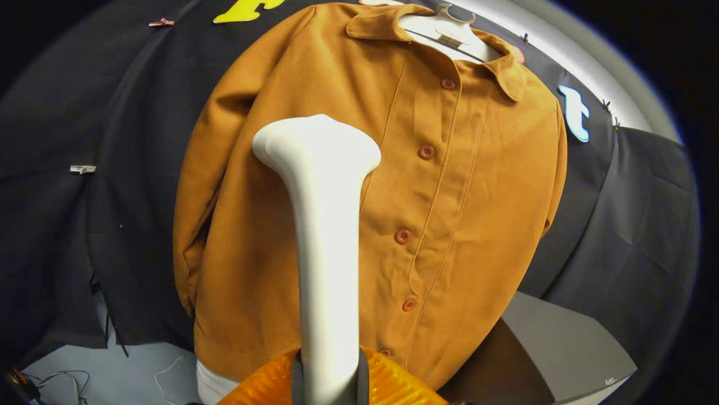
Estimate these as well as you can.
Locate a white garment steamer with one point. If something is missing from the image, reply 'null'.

(x=321, y=248)

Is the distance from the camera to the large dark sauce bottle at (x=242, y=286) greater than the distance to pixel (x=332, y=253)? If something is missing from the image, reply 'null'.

null

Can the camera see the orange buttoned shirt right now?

Yes

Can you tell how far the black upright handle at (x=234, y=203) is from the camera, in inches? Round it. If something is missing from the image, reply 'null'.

null

